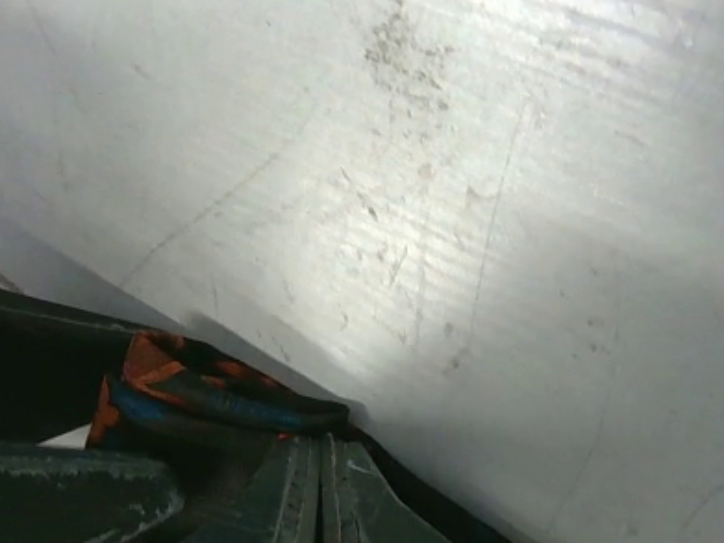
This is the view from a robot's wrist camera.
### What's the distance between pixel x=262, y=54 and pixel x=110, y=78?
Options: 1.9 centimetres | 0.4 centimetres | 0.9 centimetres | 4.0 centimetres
4.0 centimetres

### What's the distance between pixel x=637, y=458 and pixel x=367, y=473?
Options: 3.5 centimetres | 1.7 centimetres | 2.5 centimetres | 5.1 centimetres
5.1 centimetres

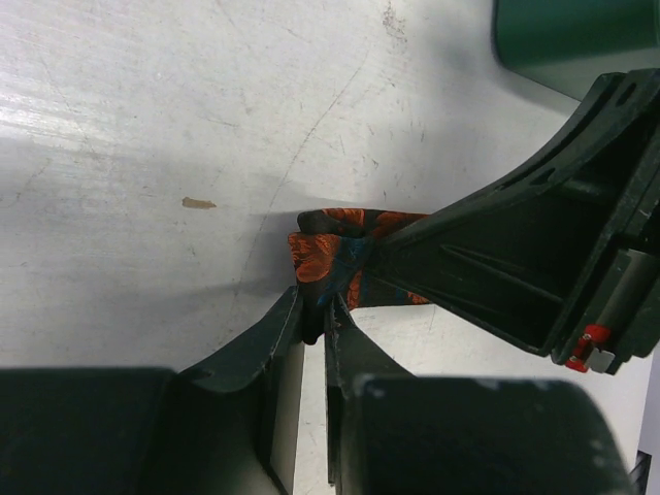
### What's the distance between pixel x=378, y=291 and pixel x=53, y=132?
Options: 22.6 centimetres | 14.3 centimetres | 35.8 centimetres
14.3 centimetres

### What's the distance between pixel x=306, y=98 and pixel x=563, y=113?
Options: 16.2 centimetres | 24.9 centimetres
24.9 centimetres

